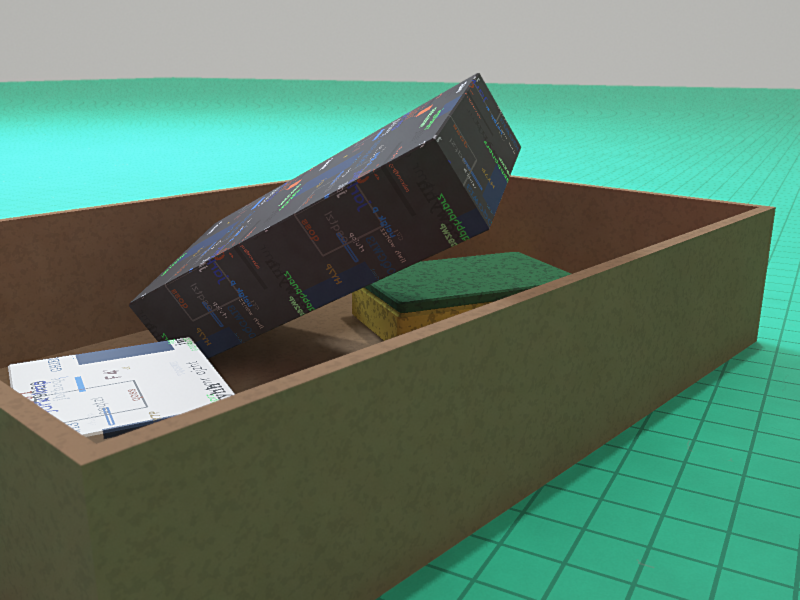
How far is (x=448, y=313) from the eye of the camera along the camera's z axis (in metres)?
0.411

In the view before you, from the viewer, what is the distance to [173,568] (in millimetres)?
173

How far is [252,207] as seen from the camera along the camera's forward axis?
415 mm

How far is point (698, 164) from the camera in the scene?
1.169 metres

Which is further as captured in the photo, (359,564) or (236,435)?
(359,564)

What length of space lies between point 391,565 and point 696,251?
0.673ft

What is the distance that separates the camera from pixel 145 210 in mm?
430

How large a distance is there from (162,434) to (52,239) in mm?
269

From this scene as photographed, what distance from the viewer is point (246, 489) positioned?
18.4 centimetres

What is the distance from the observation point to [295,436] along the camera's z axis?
0.192 metres

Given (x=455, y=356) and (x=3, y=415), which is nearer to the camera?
(x=3, y=415)

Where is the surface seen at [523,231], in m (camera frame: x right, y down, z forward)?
(0.082, -0.045, 0.524)

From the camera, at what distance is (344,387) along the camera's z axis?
0.202 metres

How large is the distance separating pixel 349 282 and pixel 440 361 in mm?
114

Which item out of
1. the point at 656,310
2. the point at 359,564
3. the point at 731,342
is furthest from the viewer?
the point at 731,342

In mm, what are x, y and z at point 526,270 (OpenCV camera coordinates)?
(73, -17, 459)

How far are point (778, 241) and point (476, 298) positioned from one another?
15.38 inches

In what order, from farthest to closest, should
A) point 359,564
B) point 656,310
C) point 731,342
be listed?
point 731,342
point 656,310
point 359,564

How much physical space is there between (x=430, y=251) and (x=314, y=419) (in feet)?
0.442

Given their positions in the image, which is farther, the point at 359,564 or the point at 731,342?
the point at 731,342

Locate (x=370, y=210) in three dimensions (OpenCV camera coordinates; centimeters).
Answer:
(-1.2, -3.6, 31.5)

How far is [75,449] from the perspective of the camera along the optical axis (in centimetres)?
15.8

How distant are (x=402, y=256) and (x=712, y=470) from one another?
145 millimetres
